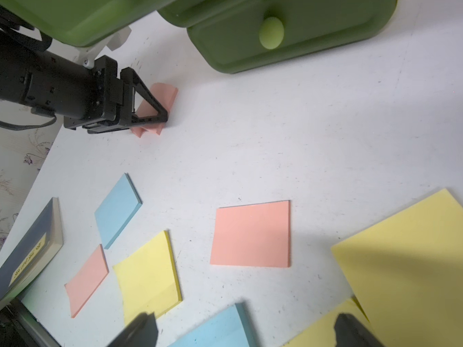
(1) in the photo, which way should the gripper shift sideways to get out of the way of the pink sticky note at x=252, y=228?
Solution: left
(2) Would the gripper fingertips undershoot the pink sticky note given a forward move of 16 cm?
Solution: no
